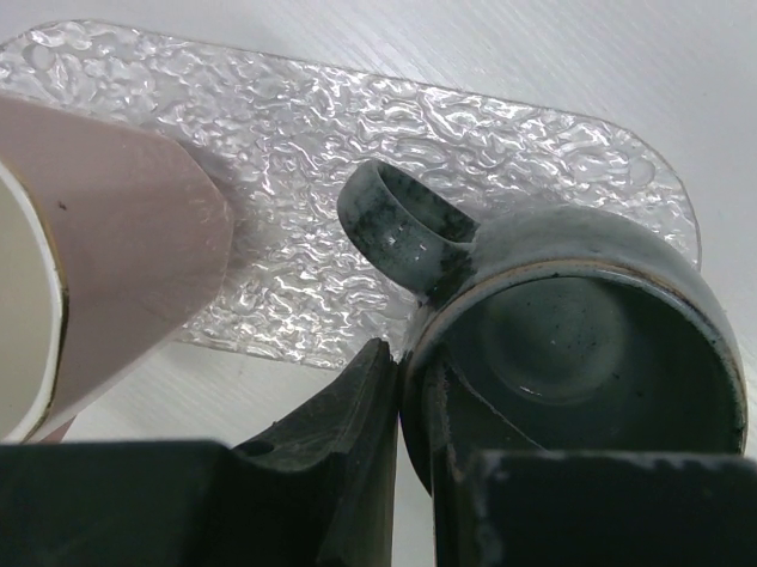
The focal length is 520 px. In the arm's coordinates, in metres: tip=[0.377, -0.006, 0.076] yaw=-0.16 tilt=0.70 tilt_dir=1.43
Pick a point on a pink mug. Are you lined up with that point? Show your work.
Pink mug: at (75, 221)
Where the gripper would land, going straight down: (422, 306)
Gap right in the picture ~ -0.063 m
Gap up in the picture ~ 0.039 m
Picture right, in the arm's axes = (cos(yaw), sin(yaw)) = (cos(-0.16), sin(-0.16)) = (0.987, -0.159)
Picture up, in the arm's axes = (-sin(yaw), cos(yaw)) = (0.159, 0.987)
Move = gap right * picture right + gap up * picture up = -0.063 * (0.987, -0.159) + 0.039 * (0.159, 0.987) = (-0.056, 0.049) m
Target = tip + move = (0.377, -0.006) + (-0.056, 0.049) = (0.321, 0.043) m
Length of the move = sqrt((-0.056)**2 + 0.049**2) = 0.074 m
Lined up (within 0.02 m)? 0.074 >= 0.02, so no
